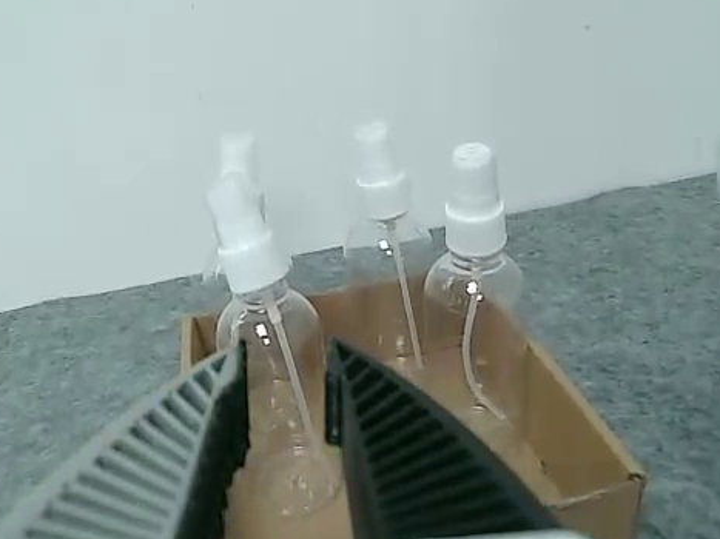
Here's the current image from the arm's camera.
Operator: The point at <238, 80> or the point at <699, 103>: which one is farther away from the camera?
Robot: That's the point at <699, 103>.
Operator: Nearer to camera: the point at <71, 176>, or the point at <714, 521>?
Robot: I'd say the point at <714, 521>.
Operator: In this picture, how far from the camera is the point at <20, 367>?
Robot: Somewhere near 462 mm.
Operator: How much distance separates the camera from the point at <84, 51>?
Robot: Somewhere near 445 mm.
